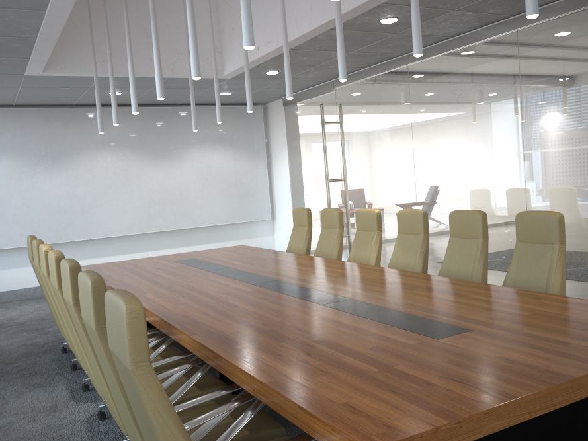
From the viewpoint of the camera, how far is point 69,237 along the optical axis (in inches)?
431

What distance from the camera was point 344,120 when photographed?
10.2m

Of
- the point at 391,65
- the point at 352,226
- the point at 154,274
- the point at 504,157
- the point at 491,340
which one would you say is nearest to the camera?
the point at 491,340

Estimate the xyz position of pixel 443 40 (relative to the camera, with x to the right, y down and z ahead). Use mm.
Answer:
(2000, -2407, 7802)

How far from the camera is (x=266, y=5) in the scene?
761 centimetres

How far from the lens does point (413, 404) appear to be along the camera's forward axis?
230cm

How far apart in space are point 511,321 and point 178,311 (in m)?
2.34

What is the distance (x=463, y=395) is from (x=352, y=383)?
48 cm

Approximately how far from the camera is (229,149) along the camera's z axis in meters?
12.4

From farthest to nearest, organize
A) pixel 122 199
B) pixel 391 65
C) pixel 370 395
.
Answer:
pixel 122 199, pixel 391 65, pixel 370 395

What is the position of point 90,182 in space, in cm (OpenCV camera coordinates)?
(-384, -72, 1111)

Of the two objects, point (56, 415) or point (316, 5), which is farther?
point (316, 5)

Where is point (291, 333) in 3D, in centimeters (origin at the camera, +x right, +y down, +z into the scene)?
(-2, 67, 350)

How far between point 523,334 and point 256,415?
1.57m

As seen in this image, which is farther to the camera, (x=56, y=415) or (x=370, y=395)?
(x=56, y=415)

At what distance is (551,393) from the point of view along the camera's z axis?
2364 millimetres

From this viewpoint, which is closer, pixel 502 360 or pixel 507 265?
pixel 502 360

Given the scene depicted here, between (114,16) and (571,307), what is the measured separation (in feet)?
23.7

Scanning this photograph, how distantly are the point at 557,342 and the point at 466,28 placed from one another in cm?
527

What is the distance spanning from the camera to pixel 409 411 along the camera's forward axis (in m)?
2.23

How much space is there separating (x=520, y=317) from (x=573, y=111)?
12.2 feet

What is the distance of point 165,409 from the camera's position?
225 centimetres

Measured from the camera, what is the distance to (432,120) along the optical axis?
323 inches
